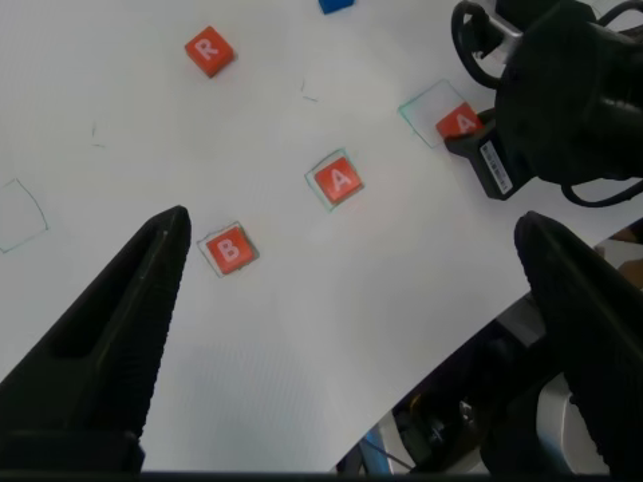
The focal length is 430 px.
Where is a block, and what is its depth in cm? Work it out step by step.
Location: (209, 51)
Endpoints: (197, 37), (223, 67)
Size in pixels = sqrt((223 - 197)^2 + (67 - 37)^2) = 40 px
Actual size ≈ 3.3 cm
Distance = focal length * actual size / size in pixels = 430 * 3.3 / 40 = 35.5 cm
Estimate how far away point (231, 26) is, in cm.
38.7
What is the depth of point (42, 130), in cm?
36.3
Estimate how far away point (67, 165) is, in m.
0.36
